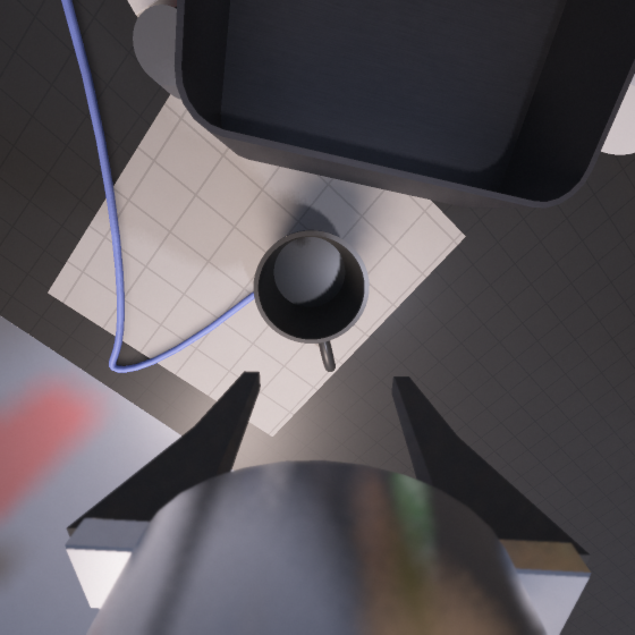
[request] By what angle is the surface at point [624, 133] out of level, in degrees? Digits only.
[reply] 90
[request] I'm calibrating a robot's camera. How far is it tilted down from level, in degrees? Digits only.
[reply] 71
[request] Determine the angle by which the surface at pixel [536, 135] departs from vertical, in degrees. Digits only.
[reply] 0
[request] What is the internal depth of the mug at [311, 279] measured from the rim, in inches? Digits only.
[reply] 2.5
